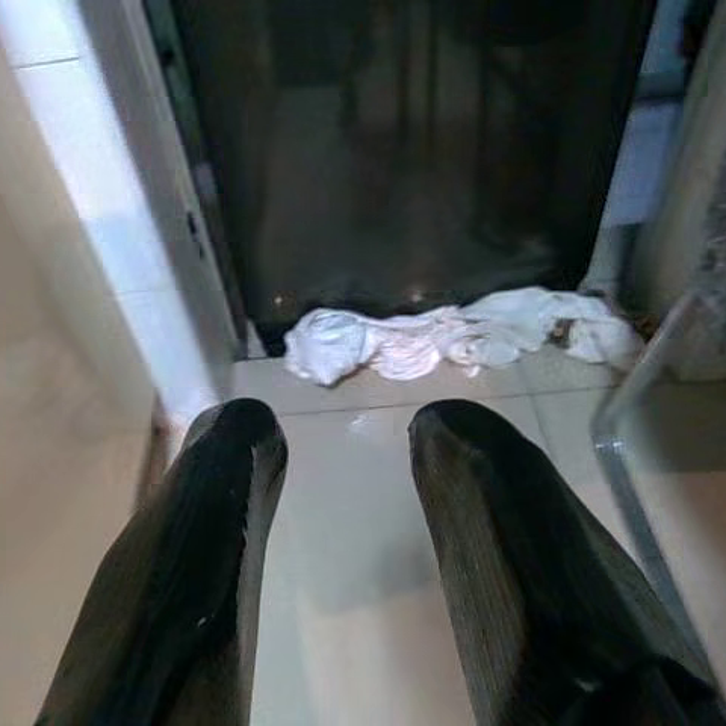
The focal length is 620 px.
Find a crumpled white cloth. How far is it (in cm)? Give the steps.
Location: (433, 338)
Edges: (287, 347), (627, 322)
Apparent size = sqrt((627 - 287)^2 + (347 - 322)^2) = 341 px
Actual size ≈ 54.6 cm
Distance = focal length * actual size / apparent size = 620 * 54.6 / 341 = 99.3 cm
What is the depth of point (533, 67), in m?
0.844
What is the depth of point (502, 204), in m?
0.979
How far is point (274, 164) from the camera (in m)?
0.913
